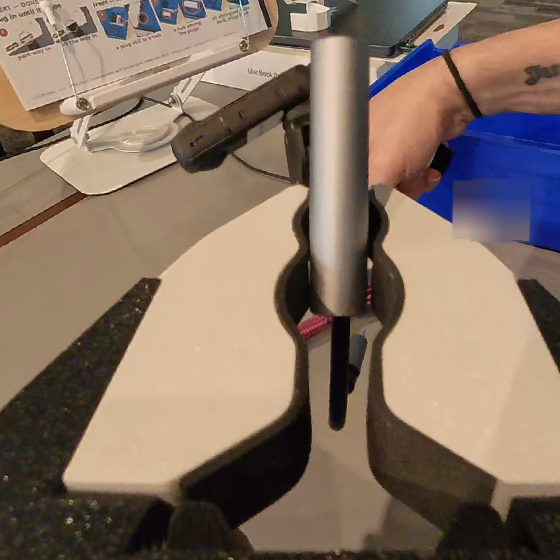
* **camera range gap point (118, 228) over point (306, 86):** 19.2 cm
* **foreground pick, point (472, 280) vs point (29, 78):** Point (472, 280)
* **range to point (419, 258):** 9.7 cm
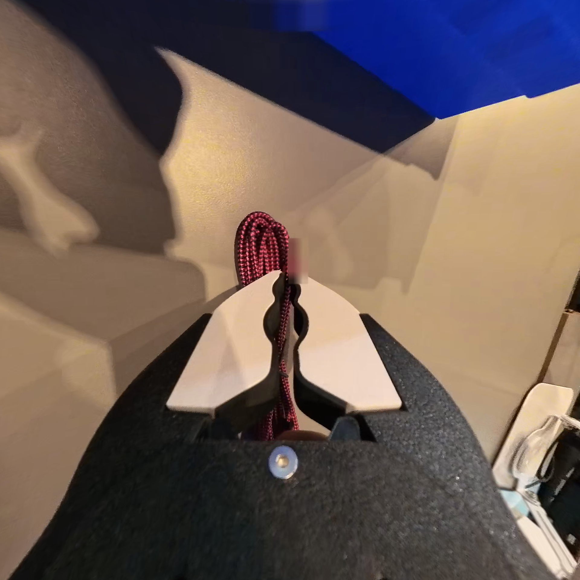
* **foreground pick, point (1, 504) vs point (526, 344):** Point (1, 504)
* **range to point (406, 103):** 16.1 cm
